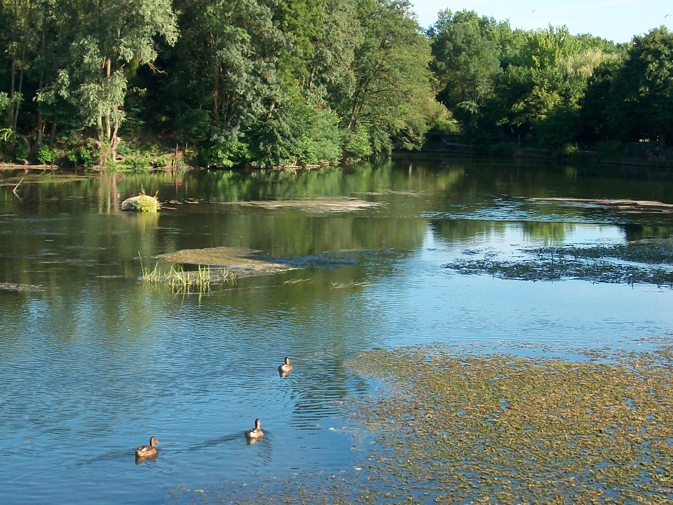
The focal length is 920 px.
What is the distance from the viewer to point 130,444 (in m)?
11.3

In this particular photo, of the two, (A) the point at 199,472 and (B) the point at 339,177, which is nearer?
(A) the point at 199,472

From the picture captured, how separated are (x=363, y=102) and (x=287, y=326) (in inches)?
2483

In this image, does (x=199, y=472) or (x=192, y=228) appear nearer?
(x=199, y=472)

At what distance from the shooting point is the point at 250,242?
28.8m

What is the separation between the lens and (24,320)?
18003 millimetres

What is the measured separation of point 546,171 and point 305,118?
18.6 m

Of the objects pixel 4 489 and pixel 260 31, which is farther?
pixel 260 31

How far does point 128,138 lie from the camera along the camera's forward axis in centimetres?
6352

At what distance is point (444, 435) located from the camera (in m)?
11.5

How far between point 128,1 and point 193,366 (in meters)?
42.3

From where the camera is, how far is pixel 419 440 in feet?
37.1

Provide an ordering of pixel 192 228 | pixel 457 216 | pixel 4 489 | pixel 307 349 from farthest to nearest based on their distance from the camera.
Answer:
pixel 457 216, pixel 192 228, pixel 307 349, pixel 4 489

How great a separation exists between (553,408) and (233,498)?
15.8 ft

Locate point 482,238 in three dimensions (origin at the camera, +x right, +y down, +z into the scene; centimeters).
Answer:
(492, -48, 3106)

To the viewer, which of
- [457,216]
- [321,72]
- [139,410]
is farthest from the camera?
[321,72]

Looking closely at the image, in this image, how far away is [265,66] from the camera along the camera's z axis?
2366 inches

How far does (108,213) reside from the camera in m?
36.1

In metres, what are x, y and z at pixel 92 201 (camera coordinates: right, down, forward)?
(-10.44, -2.17, 40.24)

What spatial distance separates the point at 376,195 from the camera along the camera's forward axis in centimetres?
4676

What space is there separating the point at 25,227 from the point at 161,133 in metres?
35.5

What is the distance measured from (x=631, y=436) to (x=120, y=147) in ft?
176

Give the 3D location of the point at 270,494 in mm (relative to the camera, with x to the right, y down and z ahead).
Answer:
(-692, 2560, 9774)
